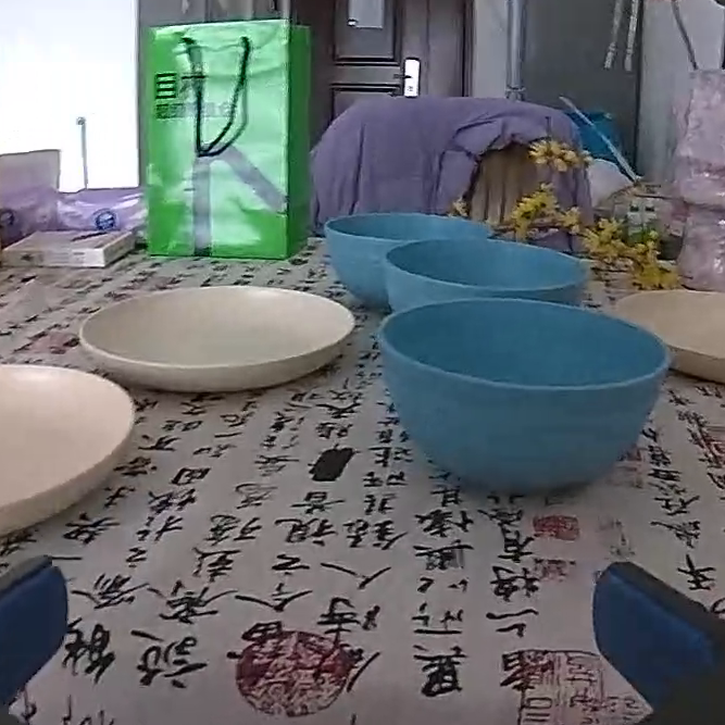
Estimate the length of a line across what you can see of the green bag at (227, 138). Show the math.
Real size ≈ 18.9 cm
Opposite edges: (143, 138), (307, 139)
Apparent size = √((307 - 143)² + (139 - 138)²) = 164 px
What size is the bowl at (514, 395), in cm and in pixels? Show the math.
Real size ≈ 12.3 cm
Opposite edges: (390, 396), (657, 396)
Apparent size = 657 - 390 = 267 px
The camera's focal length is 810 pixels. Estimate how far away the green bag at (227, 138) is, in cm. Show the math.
Distance = focal length × real size / apparent size = 810 × 18.9 / 164 = 93.3 cm
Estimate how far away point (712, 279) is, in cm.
78.8
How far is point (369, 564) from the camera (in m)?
0.333
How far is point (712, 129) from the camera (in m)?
0.745
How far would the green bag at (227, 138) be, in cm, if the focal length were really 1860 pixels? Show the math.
Distance = focal length × real size / apparent size = 1860 × 18.9 / 164 = 214.4 cm
